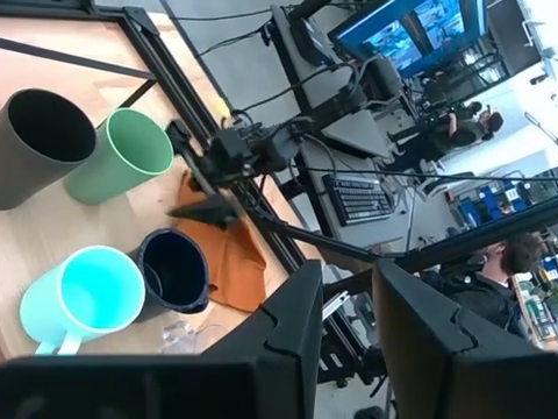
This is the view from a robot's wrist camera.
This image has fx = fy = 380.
From the camera, how far is point (390, 255)?
1) 54cm
2) 116cm
3) 171cm
4) 79cm
4)

How much farther than point (117, 240) is point (455, 164) from the camera?
1) 415cm
2) 1259cm
3) 723cm
1)

From where this photo was taken, how far away is point (301, 315)?
1) 12cm
2) 19cm
3) 4cm
4) 7cm
4)

Give the depth of point (535, 120) relative to the camera.
1) 709cm
2) 247cm
3) 419cm
4) 146cm
3)

Does point (213, 162) sit beyond the 30cm mark from the camera?
1) Yes
2) No
1)

what depth is point (5, 130) at
1) 20cm
2) 34cm
2)

